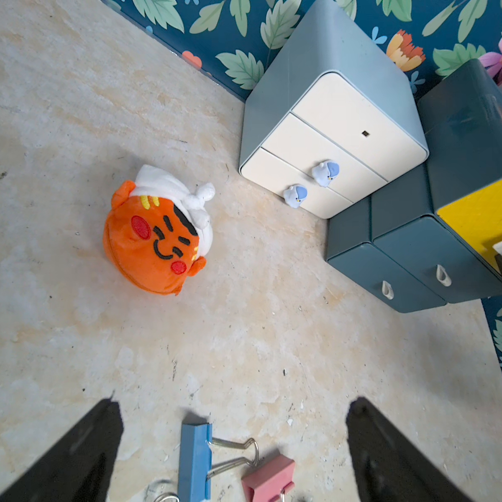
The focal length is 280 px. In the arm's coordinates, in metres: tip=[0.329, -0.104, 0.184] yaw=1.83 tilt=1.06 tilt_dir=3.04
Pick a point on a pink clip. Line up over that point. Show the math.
Pink clip: pixel (270, 477)
Spot straight below the gripper: (124, 410)
Gap right in the picture ≈ 0.134 m
Gap up in the picture ≈ -0.051 m
Picture right, in the arm's axes = (cos(yaw), sin(yaw)) = (cos(1.83), sin(1.83)) = (-0.256, 0.967)
Picture up, in the arm's axes = (-sin(yaw), cos(yaw)) = (-0.967, -0.256)
Move = gap right × picture right + gap up × picture up = 0.134 × (-0.256, 0.967) + (-0.051) × (-0.967, -0.256) = (0.015, 0.143) m
New position = tip + move = (0.329, -0.104) + (0.015, 0.143) = (0.344, 0.039) m
Distance to move = √(0.015² + 0.143²) = 0.144 m
Lined up before the move (within 0.02 m)? 0.144 ≥ 0.02, so no
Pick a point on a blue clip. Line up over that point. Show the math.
Blue clip: pixel (195, 461)
Spot straight below the gripper: (124, 410)
Gap right in the picture ≈ 0.059 m
Gap up in the picture ≈ -0.034 m
Picture right, in the arm's axes = (cos(yaw), sin(yaw)) = (cos(1.83), sin(1.83)) = (-0.256, 0.967)
Picture up, in the arm's axes = (-sin(yaw), cos(yaw)) = (-0.967, -0.256)
Move = gap right × picture right + gap up × picture up = 0.059 × (-0.256, 0.967) + (-0.034) × (-0.967, -0.256) = (0.018, 0.066) m
New position = tip + move = (0.329, -0.104) + (0.018, 0.066) = (0.347, -0.038) m
Distance to move = √(0.018² + 0.066²) = 0.068 m
Lined up before the move (within 0.02 m)? 0.068 ≥ 0.02, so no
